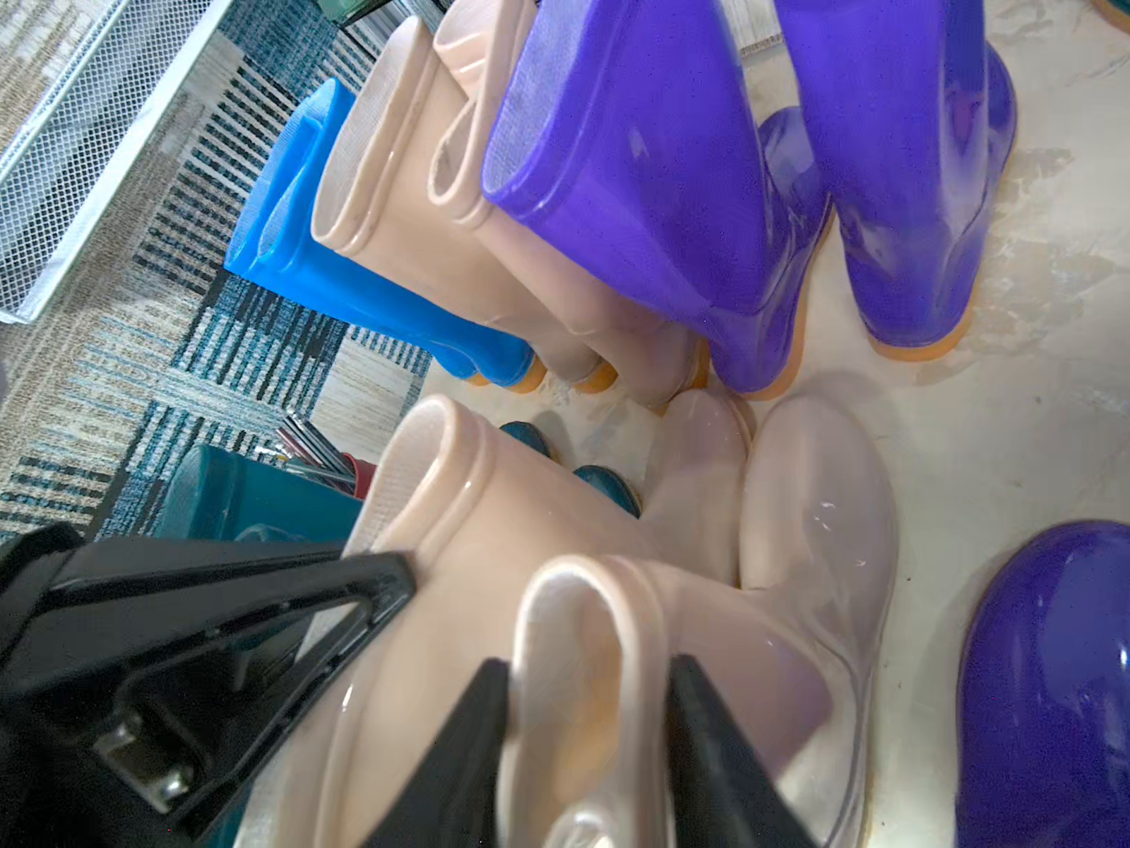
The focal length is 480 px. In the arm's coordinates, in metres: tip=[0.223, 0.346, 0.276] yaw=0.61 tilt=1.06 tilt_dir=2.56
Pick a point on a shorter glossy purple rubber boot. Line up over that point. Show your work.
Shorter glossy purple rubber boot: pixel (1107, 719)
Going straight down, the gripper lands at: (591, 691)
Gap right in the picture ≈ 0.111 m
Gap up in the picture ≈ -0.009 m
Picture right, in the arm's axes = (cos(yaw), sin(yaw)) = (cos(0.61), sin(0.61)) = (0.820, 0.573)
Picture up, in the arm's axes = (-sin(yaw), cos(yaw)) = (-0.573, 0.820)
Move = gap right · picture right + gap up · picture up = 0.111 · (0.820, 0.573) + (-0.009) · (-0.573, 0.820) = (0.096, 0.056) m
New position = tip + move = (0.223, 0.346) + (0.096, 0.056) = (0.319, 0.402) m
Distance to move = √(0.096² + 0.056²) = 0.111 m
Lined up before moving (within 0.02 m)? 0.111 ≥ 0.02, so no
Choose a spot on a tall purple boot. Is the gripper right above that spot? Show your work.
Tall purple boot: pixel (631, 163)
Going straight down, the gripper lands at: (591, 691)
Gap right in the picture ≈ 0.000 m
Gap up in the picture ≈ 0.183 m
Picture right, in the arm's axes = (cos(yaw), sin(yaw)) = (cos(0.61), sin(0.61)) = (0.820, 0.573)
Picture up, in the arm's axes = (-sin(yaw), cos(yaw)) = (-0.573, 0.820)
Move = gap right · picture right + gap up · picture up = 0.000 · (0.820, 0.573) + 0.183 · (-0.573, 0.820) = (-0.105, 0.150) m
New position = tip + move = (0.223, 0.346) + (-0.105, 0.150) = (0.118, 0.496) m
Distance to move = √((-0.105)² + 0.150²) = 0.183 m
Lined up (within 0.02 m)? 0.183 ≥ 0.02, so no
